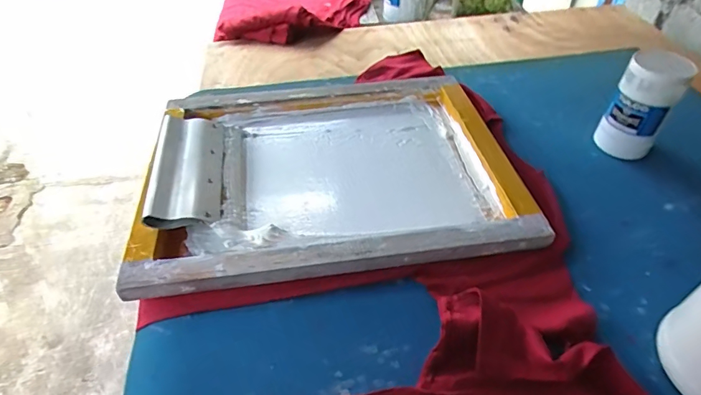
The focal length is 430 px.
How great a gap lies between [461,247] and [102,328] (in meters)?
1.439

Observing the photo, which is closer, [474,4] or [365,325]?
[365,325]

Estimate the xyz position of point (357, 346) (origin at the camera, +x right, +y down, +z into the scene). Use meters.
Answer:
(0.008, 0.187, 0.539)

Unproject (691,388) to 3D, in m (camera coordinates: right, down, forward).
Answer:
(0.380, 0.213, 0.477)

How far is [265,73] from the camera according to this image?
3.484 feet

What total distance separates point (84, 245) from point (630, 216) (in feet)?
6.401

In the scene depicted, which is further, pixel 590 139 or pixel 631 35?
pixel 631 35

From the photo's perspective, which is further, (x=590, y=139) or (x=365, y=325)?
(x=590, y=139)

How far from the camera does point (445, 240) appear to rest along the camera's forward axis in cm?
61.3

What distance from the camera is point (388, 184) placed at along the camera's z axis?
0.749 metres

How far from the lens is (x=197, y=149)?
74.5cm

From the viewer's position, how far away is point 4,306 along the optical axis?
5.223 feet

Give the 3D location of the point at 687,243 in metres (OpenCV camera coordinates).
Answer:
(0.515, 0.070, 0.653)

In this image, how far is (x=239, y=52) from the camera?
1113 mm

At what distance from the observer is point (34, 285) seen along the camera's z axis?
1.655 m

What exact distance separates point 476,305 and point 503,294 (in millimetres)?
63

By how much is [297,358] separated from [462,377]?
0.198 metres

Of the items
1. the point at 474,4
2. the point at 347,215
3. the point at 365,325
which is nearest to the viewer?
the point at 365,325

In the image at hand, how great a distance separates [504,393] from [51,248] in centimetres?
195.3

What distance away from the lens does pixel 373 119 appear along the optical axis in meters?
0.882

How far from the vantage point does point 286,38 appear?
1.150 meters

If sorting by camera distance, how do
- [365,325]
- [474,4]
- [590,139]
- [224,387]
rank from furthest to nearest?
[474,4] → [590,139] → [365,325] → [224,387]

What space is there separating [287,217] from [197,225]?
140 millimetres
